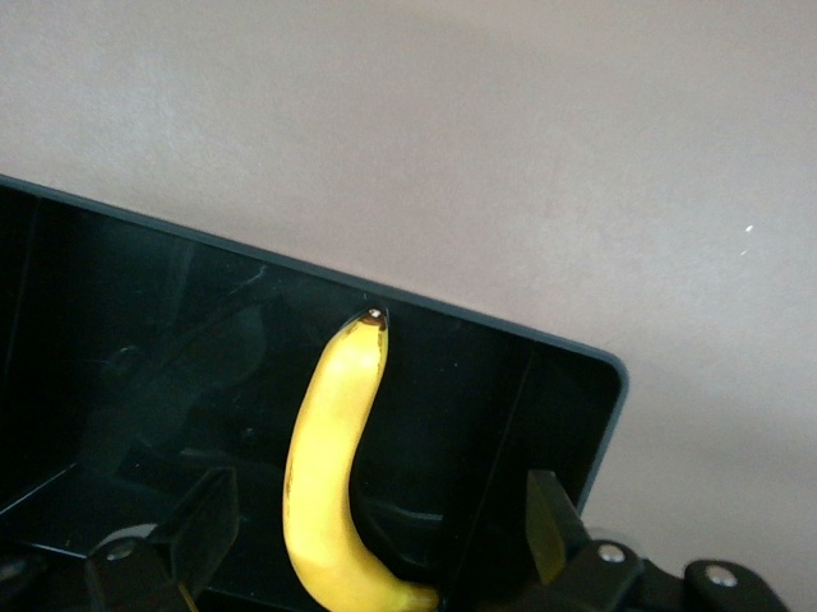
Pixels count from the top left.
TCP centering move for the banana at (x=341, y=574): left 0.029 meters; down 0.092 meters
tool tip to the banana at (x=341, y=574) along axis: 0.099 meters
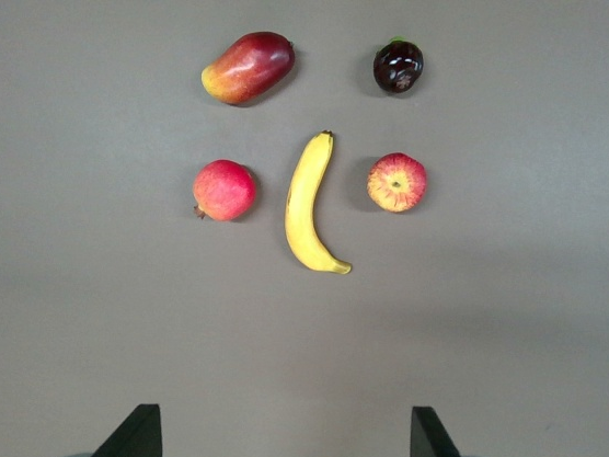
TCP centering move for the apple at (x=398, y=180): right 0.114 meters; up 0.137 meters
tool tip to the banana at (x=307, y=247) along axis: 0.412 meters
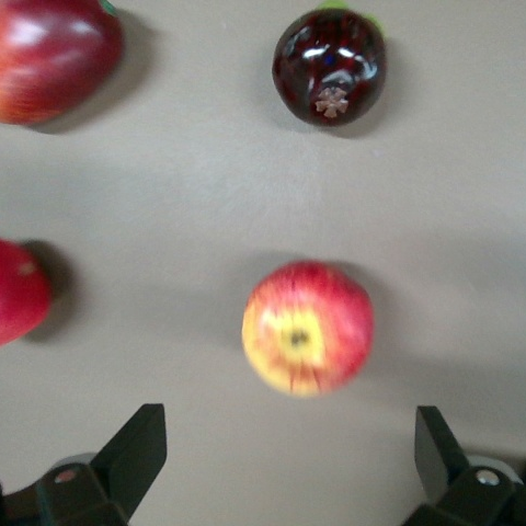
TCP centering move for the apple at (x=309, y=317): right 0.007 meters; up 0.033 meters
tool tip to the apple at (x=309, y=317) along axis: 0.054 meters
